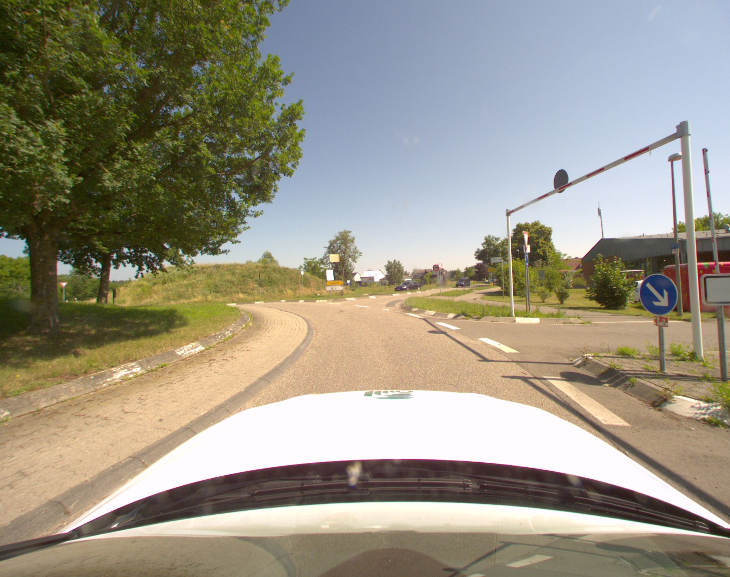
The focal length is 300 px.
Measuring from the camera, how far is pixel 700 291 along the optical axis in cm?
375

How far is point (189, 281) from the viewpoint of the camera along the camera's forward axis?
3722cm

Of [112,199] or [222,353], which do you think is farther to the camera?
[222,353]

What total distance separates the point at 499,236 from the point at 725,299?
50.3 metres

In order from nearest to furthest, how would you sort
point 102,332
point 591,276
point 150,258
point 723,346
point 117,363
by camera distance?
1. point 117,363
2. point 723,346
3. point 102,332
4. point 591,276
5. point 150,258

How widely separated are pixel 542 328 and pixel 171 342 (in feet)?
30.4

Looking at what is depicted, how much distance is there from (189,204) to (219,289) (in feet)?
99.8

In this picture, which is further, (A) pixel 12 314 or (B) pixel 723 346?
(A) pixel 12 314

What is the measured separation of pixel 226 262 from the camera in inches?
1563

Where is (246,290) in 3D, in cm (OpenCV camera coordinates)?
(-1346, 22, 3555)

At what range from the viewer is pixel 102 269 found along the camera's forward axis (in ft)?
47.0

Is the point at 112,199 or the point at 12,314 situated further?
the point at 12,314

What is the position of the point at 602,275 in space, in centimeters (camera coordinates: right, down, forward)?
(1197, -65, 1436)

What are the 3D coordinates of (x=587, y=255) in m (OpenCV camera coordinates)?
(43.40, -6.28, 55.49)

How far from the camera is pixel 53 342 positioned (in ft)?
21.0

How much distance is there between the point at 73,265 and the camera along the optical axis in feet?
51.4

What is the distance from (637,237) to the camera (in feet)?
113

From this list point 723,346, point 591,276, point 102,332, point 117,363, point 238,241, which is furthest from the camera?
point 591,276

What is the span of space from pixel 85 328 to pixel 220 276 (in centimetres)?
3190

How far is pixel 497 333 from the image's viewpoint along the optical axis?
26.1 feet

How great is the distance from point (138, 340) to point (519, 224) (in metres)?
58.6

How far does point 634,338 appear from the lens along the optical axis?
6.93 metres

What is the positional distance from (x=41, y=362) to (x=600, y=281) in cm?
1913
